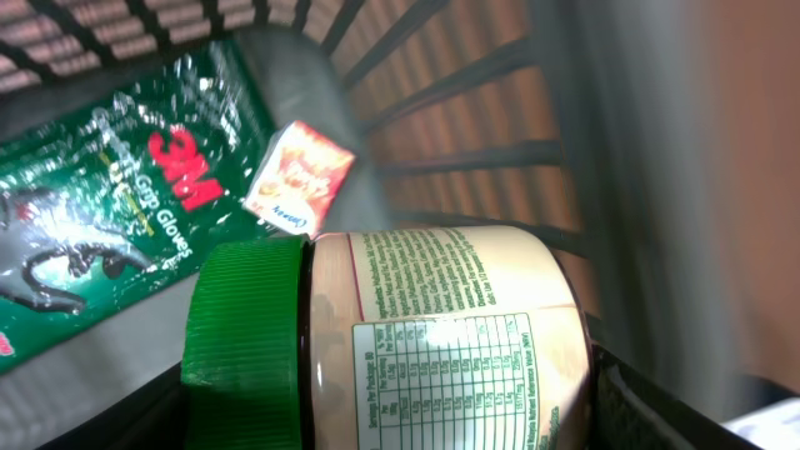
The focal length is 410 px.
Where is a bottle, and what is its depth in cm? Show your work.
Location: (388, 339)
Opposite edges: (186, 337), (585, 337)
Apparent size = 585 - 186 = 399 px
Actual size: about 7.4 cm
Depth = focal length * actual size / apparent size = 410 * 7.4 / 399 = 7.6 cm
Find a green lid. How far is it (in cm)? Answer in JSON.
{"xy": [240, 354], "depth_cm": 7.1}
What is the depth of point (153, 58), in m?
0.271
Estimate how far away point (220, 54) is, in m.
0.282
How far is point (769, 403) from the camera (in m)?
0.470
